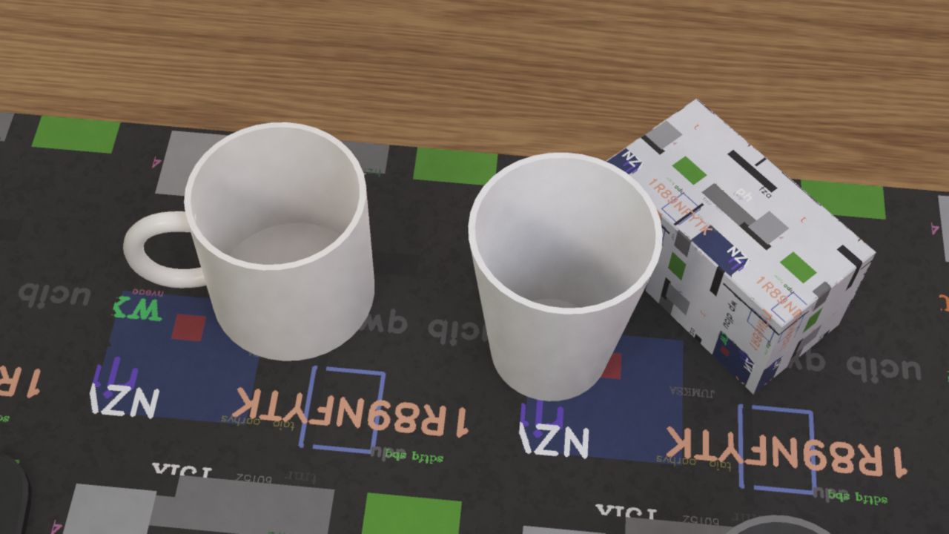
how far away is the cup @ 560,260 from the camera in this shot
Give it in centimeters. Return JSON.

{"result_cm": 69.4}

Along the viewing direction, how far away is the surface at 832,272, in centimeters? Return JSON.

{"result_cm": 65.1}

Can you tell how far the box @ 741,246 is from the camera, in centimeters? Return JSON.

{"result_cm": 65.8}

